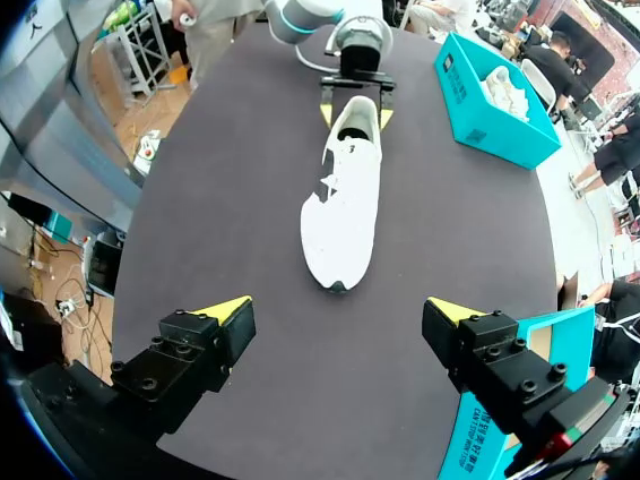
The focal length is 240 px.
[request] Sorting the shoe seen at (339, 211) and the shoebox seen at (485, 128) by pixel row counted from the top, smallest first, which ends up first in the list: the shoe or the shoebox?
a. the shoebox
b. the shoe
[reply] a.
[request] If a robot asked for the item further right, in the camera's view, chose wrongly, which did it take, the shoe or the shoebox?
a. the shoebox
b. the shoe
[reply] b.
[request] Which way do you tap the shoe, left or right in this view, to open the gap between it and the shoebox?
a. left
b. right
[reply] a.
